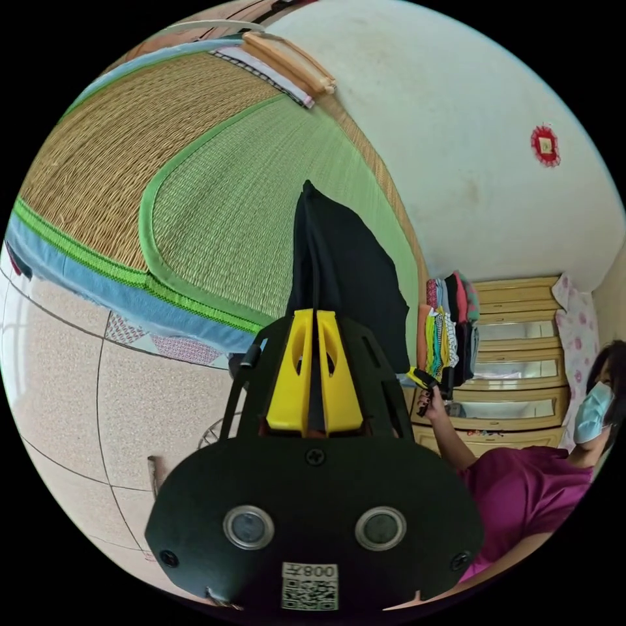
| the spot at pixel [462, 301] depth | 121.2 centimetres |
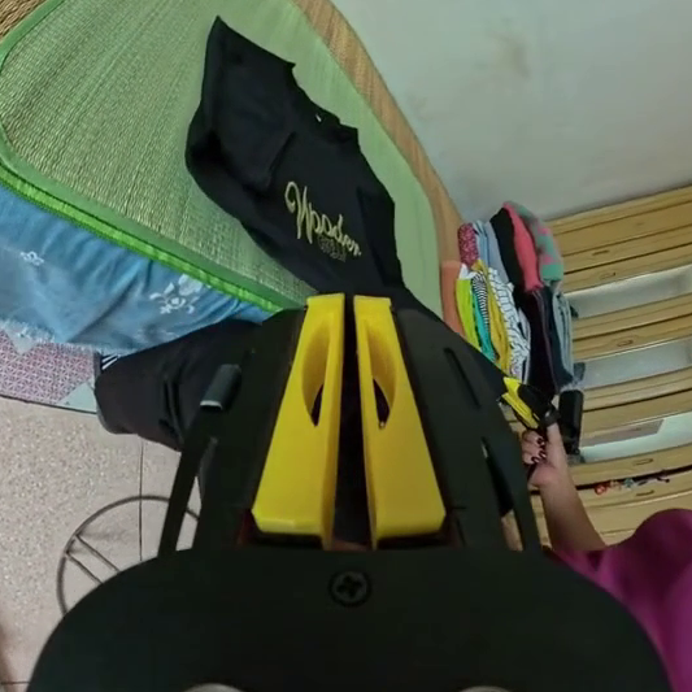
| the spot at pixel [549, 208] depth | 182.2 centimetres |
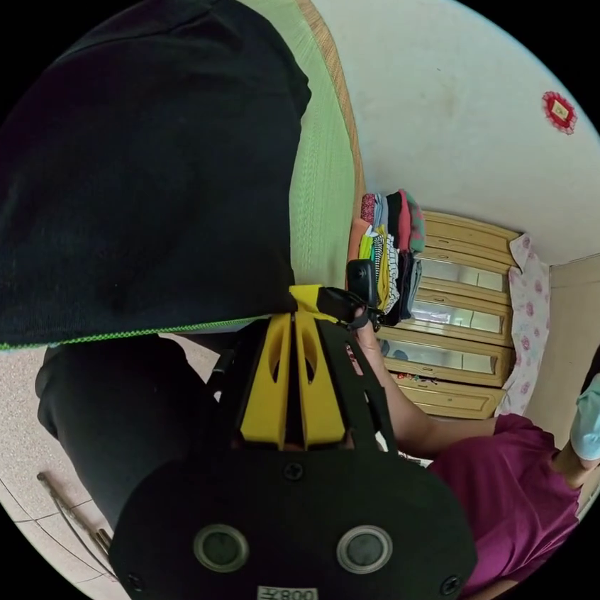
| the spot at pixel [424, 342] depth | 154.1 centimetres |
